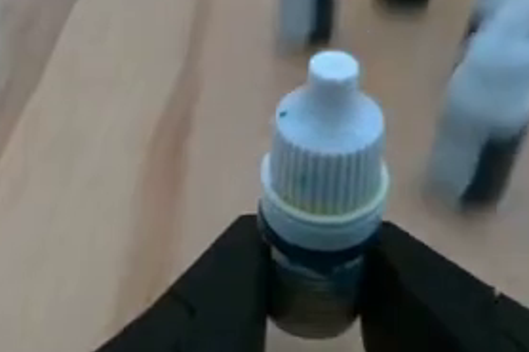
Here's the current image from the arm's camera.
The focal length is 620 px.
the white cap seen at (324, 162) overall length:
2.8cm
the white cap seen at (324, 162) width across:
1.5cm
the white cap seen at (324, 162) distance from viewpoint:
8.1cm
